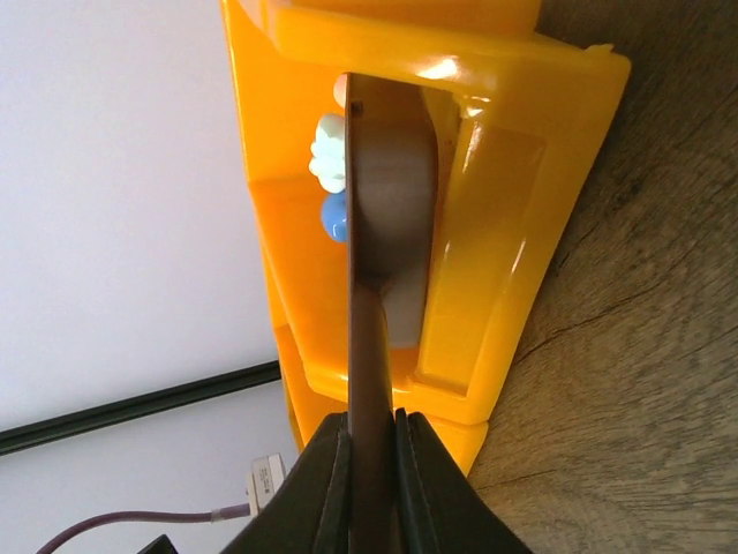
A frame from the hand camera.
Compare the surface at column 707, row 224 with the surface at column 618, row 218: which one is closer to the camera?
a: the surface at column 618, row 218
b: the surface at column 707, row 224
b
Camera-to-surface at column 375, row 192 range?
a: 6.4 inches
b: 4.4 inches
b
Depth of the surface at column 35, row 465 from the viewer?
a: 27.3 inches
b: 19.4 inches
a
The surface at column 629, row 388 — depth?
a: 5.5 inches
b: 11.3 inches
a
I need to know which of the surface at column 521, row 225 and the surface at column 28, row 514 is farther from the camera.
a: the surface at column 521, row 225
b: the surface at column 28, row 514
b
Could you work out the distance between the surface at column 28, row 514 and the surface at column 35, row 465?
a: 2.7 inches
b: 3.9 inches
a
